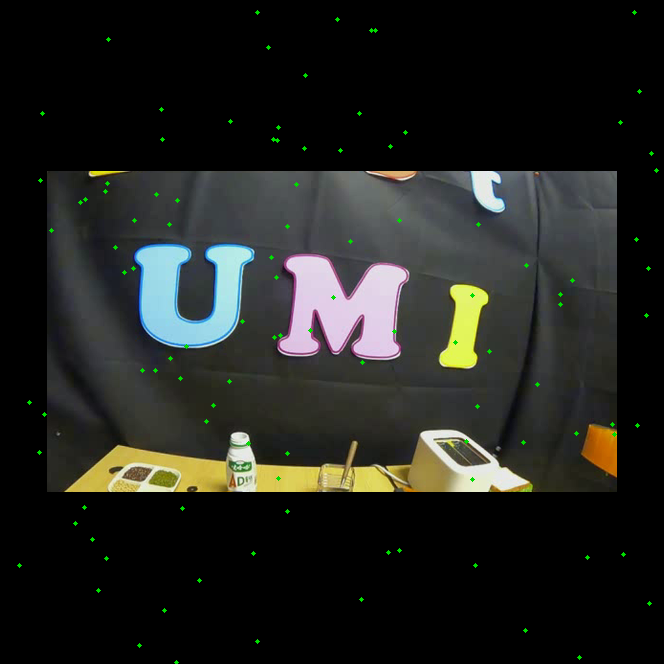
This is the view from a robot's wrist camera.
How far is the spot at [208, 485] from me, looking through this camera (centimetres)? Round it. 60 centimetres
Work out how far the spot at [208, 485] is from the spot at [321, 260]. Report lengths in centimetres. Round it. 73 centimetres
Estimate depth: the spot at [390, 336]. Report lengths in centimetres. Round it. 88 centimetres
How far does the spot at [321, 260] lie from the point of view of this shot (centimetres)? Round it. 83 centimetres
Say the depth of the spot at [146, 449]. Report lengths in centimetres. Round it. 73 centimetres
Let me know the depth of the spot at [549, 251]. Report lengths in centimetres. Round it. 95 centimetres
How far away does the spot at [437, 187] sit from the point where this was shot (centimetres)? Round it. 89 centimetres
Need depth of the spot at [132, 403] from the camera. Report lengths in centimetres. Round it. 73 centimetres
